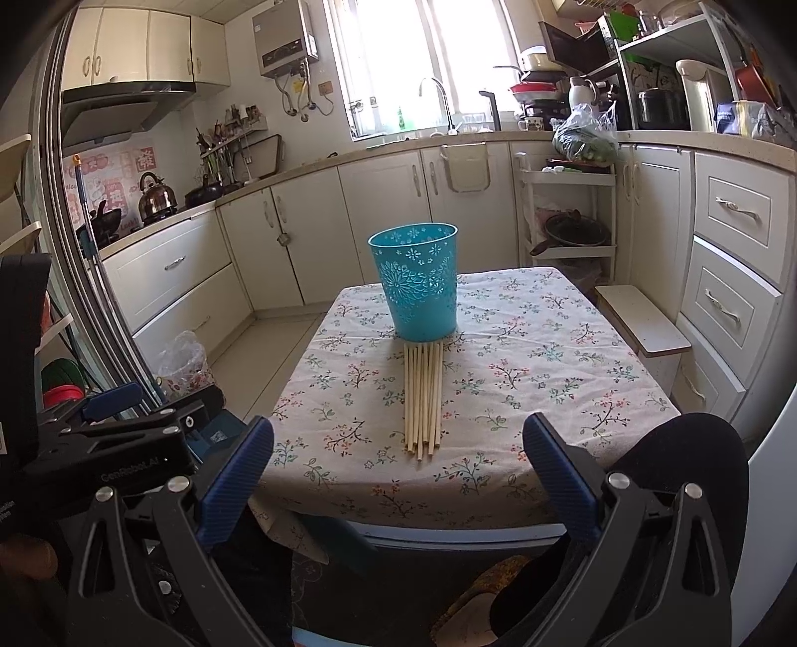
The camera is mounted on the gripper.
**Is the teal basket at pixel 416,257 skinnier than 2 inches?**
Nope

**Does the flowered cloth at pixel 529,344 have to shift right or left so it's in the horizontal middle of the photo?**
left

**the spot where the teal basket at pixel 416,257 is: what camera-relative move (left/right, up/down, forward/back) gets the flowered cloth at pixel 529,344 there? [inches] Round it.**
left: 6 / up: 5 / back: 1

